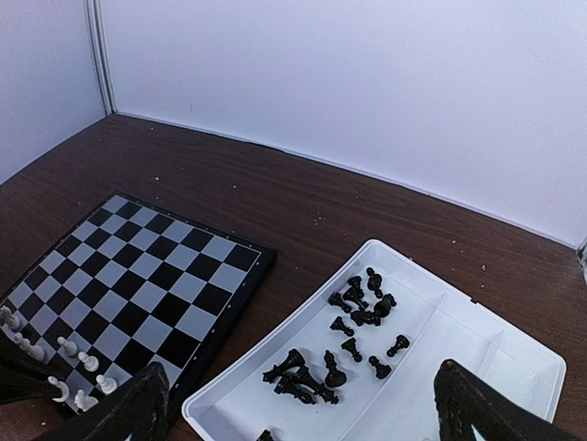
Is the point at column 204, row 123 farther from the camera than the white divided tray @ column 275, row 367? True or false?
true
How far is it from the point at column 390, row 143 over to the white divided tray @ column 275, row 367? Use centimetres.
about 40.1 cm
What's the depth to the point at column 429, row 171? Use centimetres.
about 50.2 cm
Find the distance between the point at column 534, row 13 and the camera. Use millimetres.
about 283 mm
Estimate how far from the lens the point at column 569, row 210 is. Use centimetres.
about 41.5 cm
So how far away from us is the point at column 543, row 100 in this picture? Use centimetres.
about 34.8 cm
